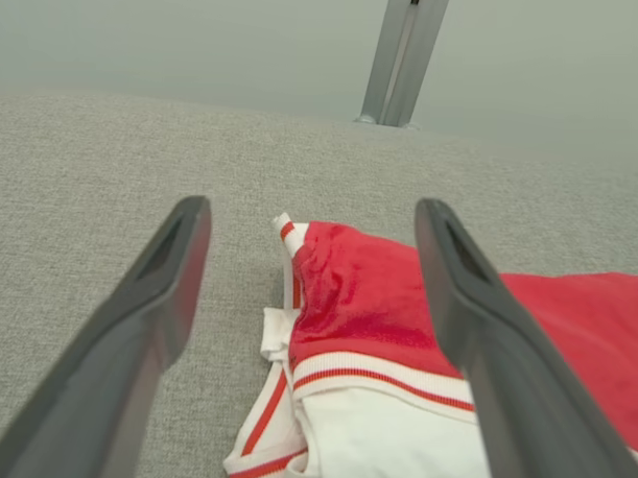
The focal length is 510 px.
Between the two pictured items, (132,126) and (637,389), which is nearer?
(637,389)

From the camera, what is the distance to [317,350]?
208 mm

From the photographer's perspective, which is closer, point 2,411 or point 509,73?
point 2,411

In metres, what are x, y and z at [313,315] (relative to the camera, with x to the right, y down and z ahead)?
(-0.002, 0.031, 0.217)

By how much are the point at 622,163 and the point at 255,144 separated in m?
0.348

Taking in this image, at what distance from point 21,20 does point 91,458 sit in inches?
29.78

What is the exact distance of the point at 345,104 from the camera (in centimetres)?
76.4

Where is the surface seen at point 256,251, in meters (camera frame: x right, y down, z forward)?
(-0.034, 0.006, 0.279)

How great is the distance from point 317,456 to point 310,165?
0.745 feet

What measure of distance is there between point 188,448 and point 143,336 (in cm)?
13.7

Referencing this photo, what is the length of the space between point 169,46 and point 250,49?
4.41 inches

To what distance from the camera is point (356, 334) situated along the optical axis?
8.49 inches

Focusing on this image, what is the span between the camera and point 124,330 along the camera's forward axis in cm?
7.5

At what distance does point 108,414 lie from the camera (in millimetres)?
67

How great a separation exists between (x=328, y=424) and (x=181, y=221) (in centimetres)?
11.0

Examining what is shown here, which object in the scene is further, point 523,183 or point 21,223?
point 523,183

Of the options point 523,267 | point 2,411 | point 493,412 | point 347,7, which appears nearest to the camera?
point 493,412

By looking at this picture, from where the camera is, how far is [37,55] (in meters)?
0.671

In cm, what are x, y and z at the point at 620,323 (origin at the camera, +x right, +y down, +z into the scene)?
(14.7, 4.0, 25.9)

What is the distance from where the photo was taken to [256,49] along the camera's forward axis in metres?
0.696

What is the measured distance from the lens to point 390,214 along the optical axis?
0.328 meters

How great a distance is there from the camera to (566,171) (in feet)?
1.443

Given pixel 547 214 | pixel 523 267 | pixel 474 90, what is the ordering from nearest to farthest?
1. pixel 523 267
2. pixel 547 214
3. pixel 474 90
